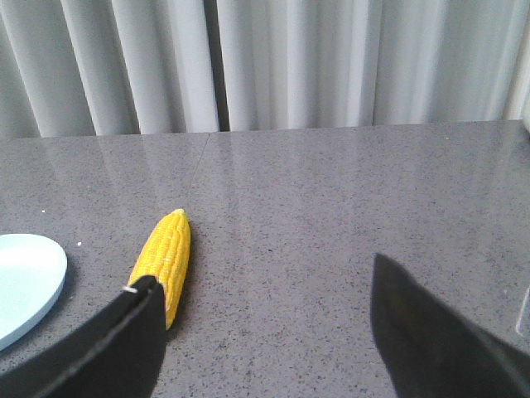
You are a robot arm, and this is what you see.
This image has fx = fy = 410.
Question: Checking: how far is the plate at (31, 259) from my camera right now? Answer in a sentence.
Answer: Along the camera's viewing axis, the plate is 18.3 inches out.

Question: What's the lateral misalignment of the plate relative to the jaws? Answer in a sentence.
Answer: Lining my fingers up with the plate takes a sideways move of 10.5 inches left.

